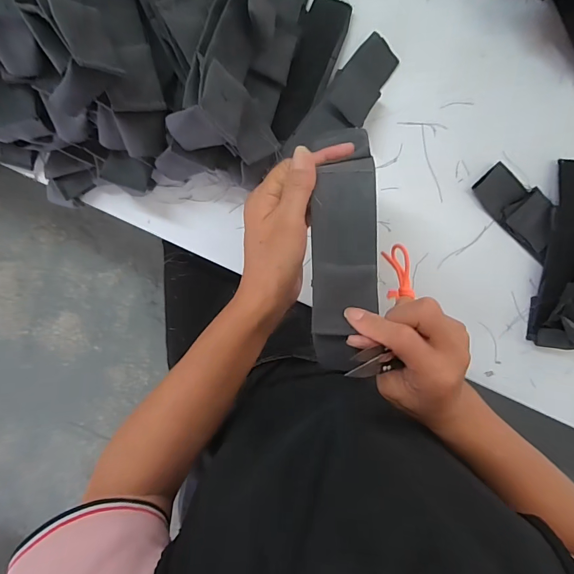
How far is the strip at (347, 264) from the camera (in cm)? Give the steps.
Opposite edges: (341, 130), (346, 371)
Actual span: about 17.7 cm
Span in pixels = sqrt((346 - 341)^2 + (371 - 130)^2) = 241 px
Focal length: about 370 px
Distance from the camera = focal length * actual span / span in pixels = 370 * 17.7 / 241 = 27.2 cm
